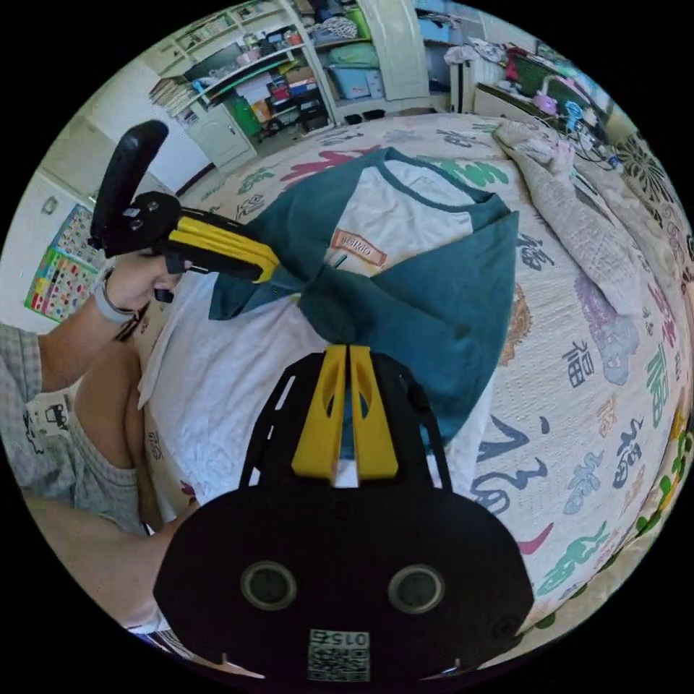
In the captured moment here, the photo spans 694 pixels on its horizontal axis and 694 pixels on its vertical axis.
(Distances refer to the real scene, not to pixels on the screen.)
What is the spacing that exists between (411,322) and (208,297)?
0.278m

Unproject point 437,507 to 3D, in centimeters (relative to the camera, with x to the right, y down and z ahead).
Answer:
(2.4, 4.2, 4.3)

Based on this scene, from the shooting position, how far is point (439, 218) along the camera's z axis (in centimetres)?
19.4

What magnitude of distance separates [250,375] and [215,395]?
0.066 m

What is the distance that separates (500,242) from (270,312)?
0.894ft

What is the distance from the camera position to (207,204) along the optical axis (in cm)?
33.3

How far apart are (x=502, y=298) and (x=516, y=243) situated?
0.087m

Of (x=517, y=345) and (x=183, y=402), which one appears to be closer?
(x=517, y=345)

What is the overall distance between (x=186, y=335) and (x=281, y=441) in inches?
11.70

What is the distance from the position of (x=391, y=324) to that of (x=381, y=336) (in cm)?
1.4

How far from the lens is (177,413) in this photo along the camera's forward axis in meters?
0.240

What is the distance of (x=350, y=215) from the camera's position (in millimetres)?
220

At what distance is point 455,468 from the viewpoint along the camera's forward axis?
145 millimetres

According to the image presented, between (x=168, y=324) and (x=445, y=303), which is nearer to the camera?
(x=445, y=303)

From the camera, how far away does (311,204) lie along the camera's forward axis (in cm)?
21.1

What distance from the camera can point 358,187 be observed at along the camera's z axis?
0.226 meters

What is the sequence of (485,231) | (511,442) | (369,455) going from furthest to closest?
(485,231)
(511,442)
(369,455)

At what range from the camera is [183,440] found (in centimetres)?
23.3

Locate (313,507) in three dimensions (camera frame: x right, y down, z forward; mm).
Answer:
(-9, 41, 44)

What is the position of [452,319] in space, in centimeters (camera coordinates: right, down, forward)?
(9.7, -3.2, 17.3)

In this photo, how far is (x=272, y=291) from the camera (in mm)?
205

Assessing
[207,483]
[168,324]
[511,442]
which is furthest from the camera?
[168,324]
